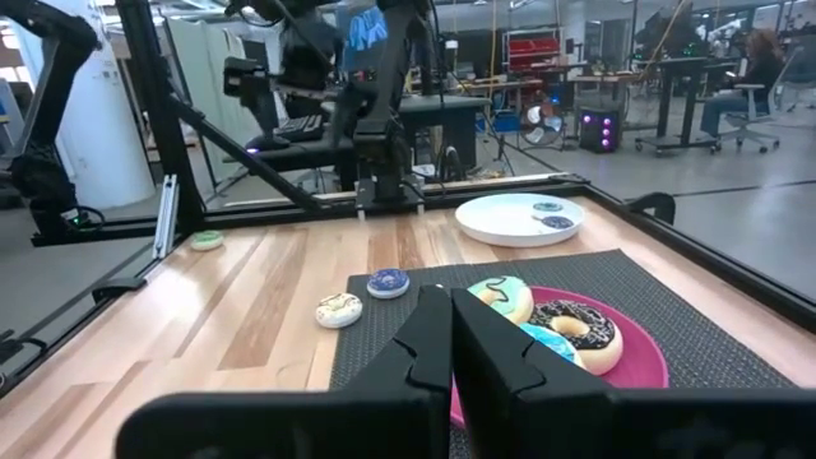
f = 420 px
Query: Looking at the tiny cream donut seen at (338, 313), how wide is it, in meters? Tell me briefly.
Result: The real width of the tiny cream donut seen at (338, 313) is roughly 0.047 m.
